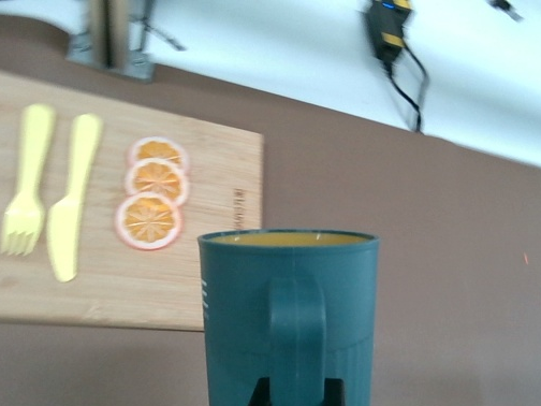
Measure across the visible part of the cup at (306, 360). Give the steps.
Physical size ≈ 6.7 cm
Edge pixels: (206, 360), (371, 360)
Size in the image = 371 - 206 = 165 px
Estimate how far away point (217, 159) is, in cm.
45.7
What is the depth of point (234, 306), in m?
0.152
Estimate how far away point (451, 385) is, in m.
0.481
